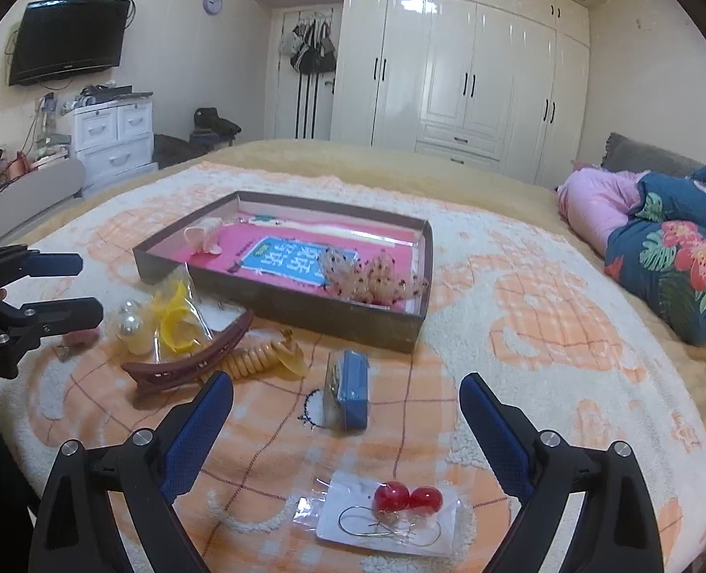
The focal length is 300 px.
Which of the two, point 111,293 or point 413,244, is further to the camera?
point 413,244

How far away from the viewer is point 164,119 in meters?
1.62

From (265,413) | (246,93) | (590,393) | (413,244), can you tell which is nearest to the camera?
(265,413)

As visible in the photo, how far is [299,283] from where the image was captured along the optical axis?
0.29 metres

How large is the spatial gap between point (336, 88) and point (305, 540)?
9.528 feet

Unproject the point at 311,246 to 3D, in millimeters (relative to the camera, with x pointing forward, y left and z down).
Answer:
(363, 51, -50)

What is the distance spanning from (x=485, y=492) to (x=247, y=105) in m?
3.44

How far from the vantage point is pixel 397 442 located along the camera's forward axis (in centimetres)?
15.6

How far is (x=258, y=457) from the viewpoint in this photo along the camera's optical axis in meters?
0.14

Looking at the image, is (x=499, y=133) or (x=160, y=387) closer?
(x=160, y=387)

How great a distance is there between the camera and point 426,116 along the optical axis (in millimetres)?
2253

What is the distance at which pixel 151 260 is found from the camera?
0.25 m

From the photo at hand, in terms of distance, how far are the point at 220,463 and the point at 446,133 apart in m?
2.76

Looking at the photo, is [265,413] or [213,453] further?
[265,413]

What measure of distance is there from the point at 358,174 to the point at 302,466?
2.501 feet

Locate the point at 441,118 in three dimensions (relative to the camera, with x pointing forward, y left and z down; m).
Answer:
(2.231, -0.779, -1.481)

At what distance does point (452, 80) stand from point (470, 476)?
2.80 m

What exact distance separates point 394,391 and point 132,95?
5.977 feet

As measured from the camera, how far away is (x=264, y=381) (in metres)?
0.19

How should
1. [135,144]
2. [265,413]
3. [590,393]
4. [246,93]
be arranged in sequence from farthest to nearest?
[246,93], [135,144], [590,393], [265,413]

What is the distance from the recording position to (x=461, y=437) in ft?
0.52

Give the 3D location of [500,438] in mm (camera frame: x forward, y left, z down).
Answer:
(73, -45, 45)

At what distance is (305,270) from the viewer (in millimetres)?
316
